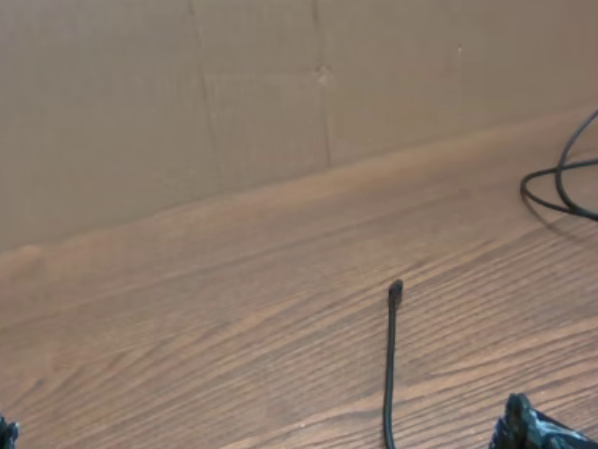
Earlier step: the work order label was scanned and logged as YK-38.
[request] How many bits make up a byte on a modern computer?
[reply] Eight bits
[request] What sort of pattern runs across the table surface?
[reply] It has a streaky wood-grain pattern with darker lines running diagonally.
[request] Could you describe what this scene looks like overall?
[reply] A brown tabletop with a wood-grain look sits in front of a plain, cardboard-like backdrop. A thin black cord-like piece extends up from the bottom edge, and a looped black cable lies at the right. Dark, shiny gripper tips peek in at the bottom corners.
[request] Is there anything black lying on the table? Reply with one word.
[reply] Yes
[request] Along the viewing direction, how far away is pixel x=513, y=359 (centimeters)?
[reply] 34.4 cm.
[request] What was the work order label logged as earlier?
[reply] The work order label was logged as YK-38.
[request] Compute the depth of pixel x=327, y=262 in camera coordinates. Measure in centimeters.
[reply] 47.3 cm.
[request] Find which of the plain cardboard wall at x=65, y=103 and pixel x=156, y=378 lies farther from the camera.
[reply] The plain cardboard wall at x=65, y=103.
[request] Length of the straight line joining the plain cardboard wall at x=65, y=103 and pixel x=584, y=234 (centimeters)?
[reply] 52.4 cm.
